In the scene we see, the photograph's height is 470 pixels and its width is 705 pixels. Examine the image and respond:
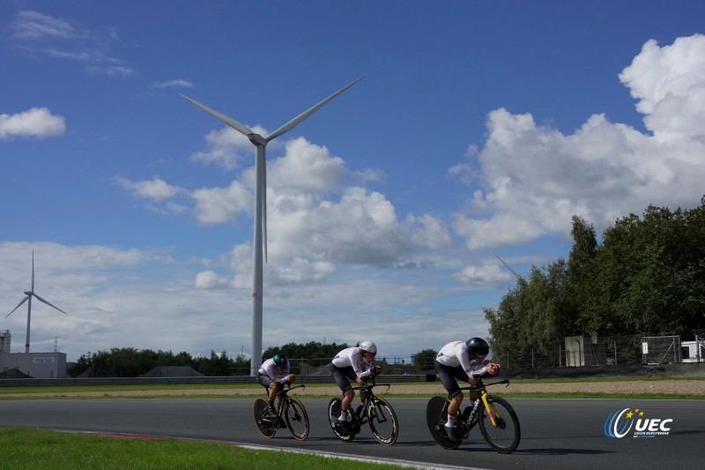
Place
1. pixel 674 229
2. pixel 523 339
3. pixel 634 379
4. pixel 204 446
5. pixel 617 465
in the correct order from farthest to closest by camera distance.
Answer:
pixel 523 339, pixel 674 229, pixel 634 379, pixel 204 446, pixel 617 465

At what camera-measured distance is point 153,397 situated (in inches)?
1379

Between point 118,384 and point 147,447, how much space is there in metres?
46.1

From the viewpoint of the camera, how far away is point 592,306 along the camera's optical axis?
6172 centimetres

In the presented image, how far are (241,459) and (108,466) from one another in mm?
1783

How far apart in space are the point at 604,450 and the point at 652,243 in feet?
165

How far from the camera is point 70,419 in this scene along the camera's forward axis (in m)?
22.2

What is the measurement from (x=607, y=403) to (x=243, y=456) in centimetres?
1193

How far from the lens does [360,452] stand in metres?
12.4

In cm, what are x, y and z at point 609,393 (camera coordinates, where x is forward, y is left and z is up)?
(2425, -812, -501)

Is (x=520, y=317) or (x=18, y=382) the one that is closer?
(x=18, y=382)

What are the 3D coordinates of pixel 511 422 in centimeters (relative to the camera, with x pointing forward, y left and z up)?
(1108, -230, -271)

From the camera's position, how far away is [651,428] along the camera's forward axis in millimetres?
13375

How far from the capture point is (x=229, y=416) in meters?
20.6

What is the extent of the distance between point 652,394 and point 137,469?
57.6 feet

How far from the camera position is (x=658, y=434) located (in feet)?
41.4

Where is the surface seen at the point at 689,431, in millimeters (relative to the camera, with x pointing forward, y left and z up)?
(12812, -5627, -3280)

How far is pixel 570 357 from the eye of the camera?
48312 millimetres

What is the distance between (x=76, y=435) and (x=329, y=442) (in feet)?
17.2

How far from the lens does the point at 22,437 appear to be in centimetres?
1472

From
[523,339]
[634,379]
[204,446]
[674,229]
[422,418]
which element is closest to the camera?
[204,446]

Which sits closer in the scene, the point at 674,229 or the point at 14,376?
the point at 674,229

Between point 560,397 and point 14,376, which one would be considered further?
point 14,376
